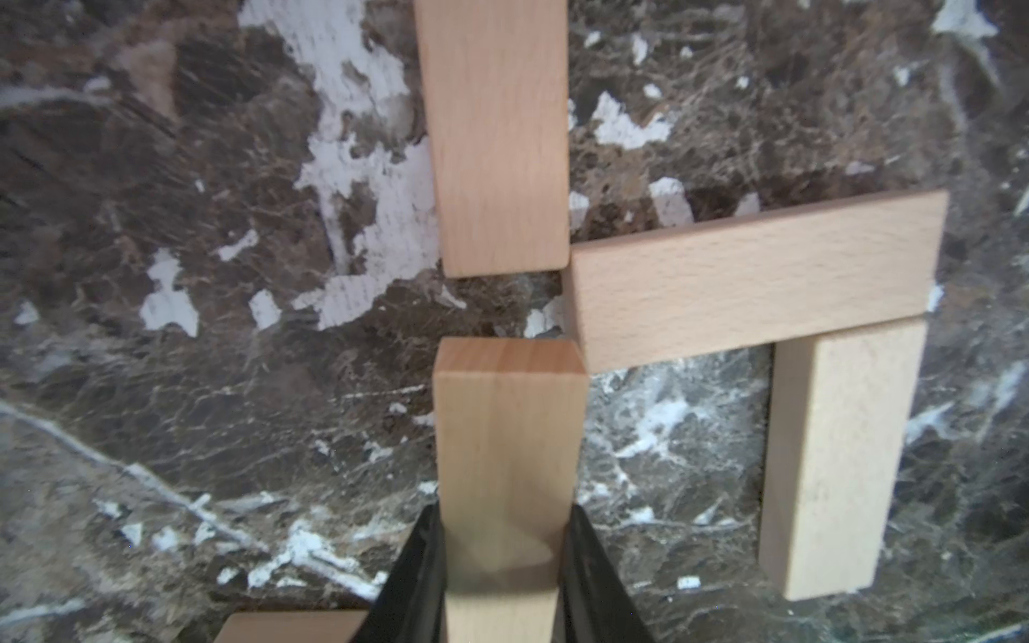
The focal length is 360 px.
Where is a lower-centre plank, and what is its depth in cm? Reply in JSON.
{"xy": [509, 387], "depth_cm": 6.9}
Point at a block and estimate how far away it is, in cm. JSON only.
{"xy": [844, 376], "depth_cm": 9.3}
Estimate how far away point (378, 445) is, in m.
0.108
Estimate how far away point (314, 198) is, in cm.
8.8
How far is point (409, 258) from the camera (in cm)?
9.3
